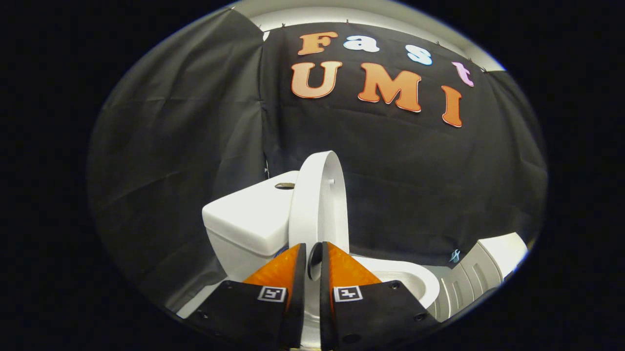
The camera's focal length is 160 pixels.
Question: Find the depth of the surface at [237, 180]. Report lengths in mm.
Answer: Measured from the camera, the surface at [237, 180] is 931mm away.

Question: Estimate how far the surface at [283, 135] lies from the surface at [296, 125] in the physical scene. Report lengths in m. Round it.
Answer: The distance from the surface at [296, 125] to the surface at [283, 135] is 0.13m.

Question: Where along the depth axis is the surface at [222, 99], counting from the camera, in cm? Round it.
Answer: The z-distance from the camera to the surface at [222, 99] is 68cm.

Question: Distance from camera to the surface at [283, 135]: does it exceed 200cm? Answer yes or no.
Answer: No.

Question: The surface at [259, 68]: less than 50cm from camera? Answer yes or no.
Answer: No.

